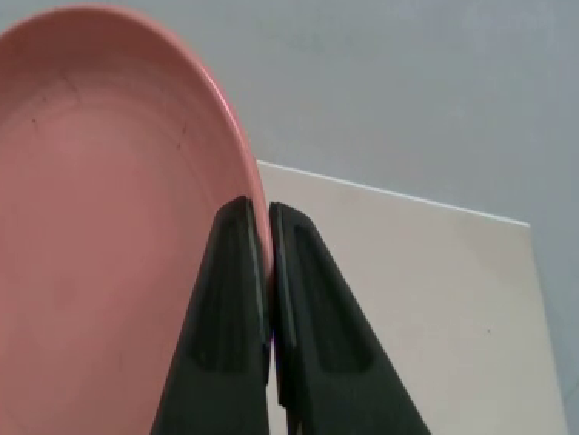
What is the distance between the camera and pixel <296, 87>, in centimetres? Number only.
68.2

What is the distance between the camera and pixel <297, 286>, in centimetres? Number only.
9.8

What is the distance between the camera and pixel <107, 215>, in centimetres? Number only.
15.9

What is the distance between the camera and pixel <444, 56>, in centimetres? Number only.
62.8

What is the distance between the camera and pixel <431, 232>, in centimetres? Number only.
69.1

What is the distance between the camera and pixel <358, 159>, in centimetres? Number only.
71.5

